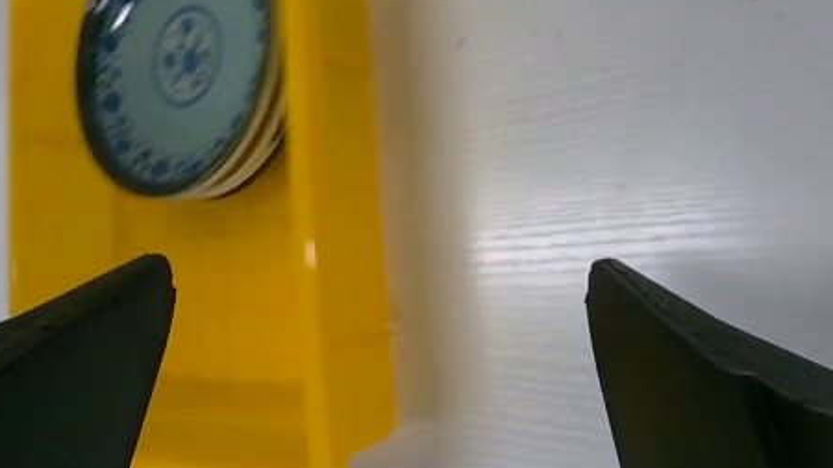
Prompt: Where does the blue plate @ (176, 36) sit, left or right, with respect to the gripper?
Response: left

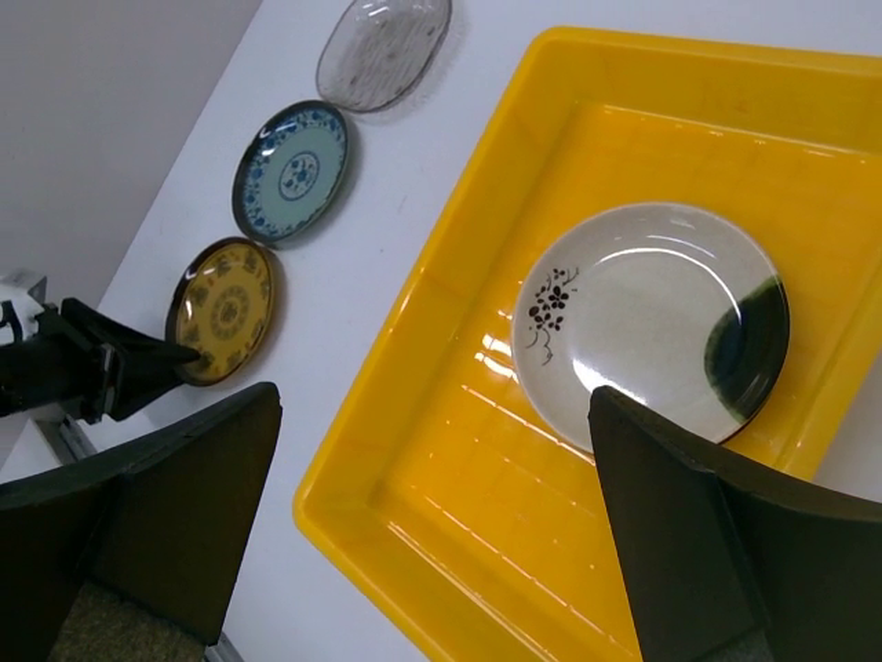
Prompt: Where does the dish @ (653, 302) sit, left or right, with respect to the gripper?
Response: right

